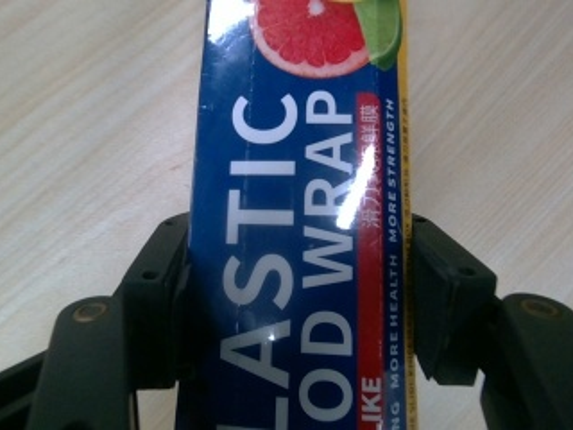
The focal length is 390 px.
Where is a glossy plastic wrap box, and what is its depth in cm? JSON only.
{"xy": [299, 239], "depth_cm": 8.2}
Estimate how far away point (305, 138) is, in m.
0.087
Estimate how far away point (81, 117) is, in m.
0.151
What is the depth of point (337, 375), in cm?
7.5
